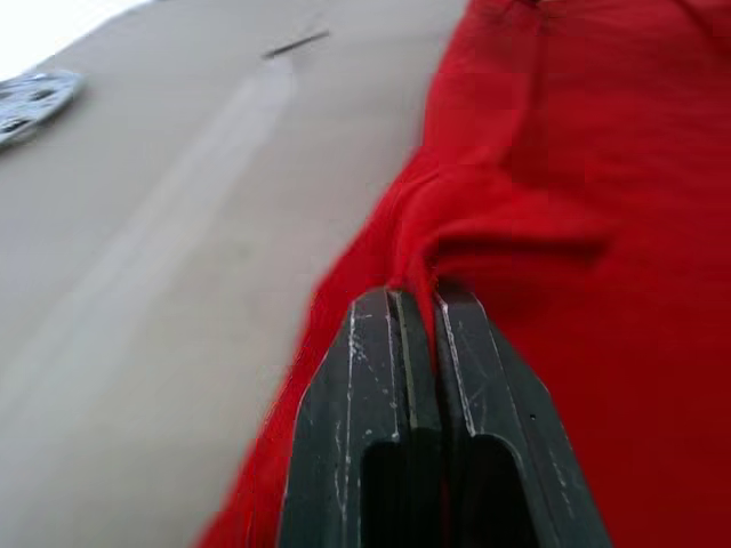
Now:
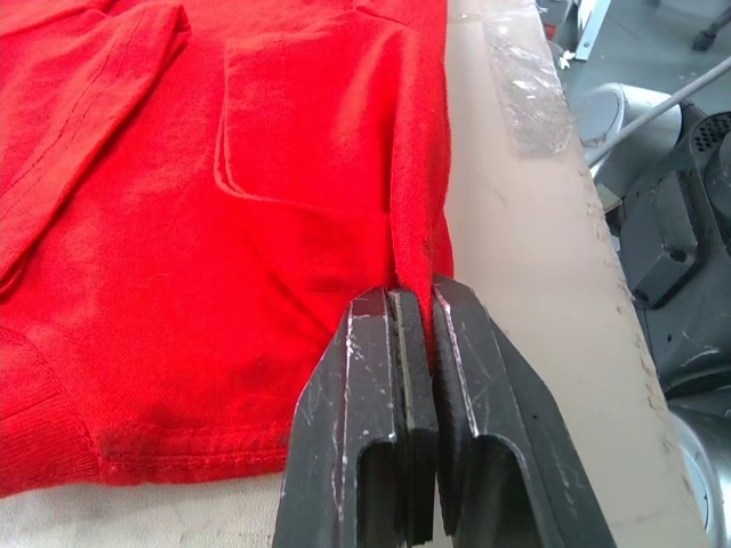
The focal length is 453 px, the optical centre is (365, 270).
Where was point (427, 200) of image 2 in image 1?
moved
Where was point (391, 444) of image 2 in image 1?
on the gripper
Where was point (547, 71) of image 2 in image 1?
out of view
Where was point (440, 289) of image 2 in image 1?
on the gripper
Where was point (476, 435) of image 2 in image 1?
on the gripper
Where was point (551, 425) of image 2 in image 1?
on the gripper
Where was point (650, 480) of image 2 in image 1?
out of view
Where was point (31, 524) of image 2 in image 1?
out of view
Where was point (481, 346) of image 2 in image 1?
on the gripper
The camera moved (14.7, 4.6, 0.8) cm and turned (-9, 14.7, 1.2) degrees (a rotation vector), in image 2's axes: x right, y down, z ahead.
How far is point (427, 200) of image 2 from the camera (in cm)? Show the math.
Match in image 1: it moved, so can't triangulate
Depth ~ 10.0 cm
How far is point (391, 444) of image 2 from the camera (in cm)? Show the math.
Match in image 1: it moves with the camera, so can't triangulate
Depth ~ 5.5 cm
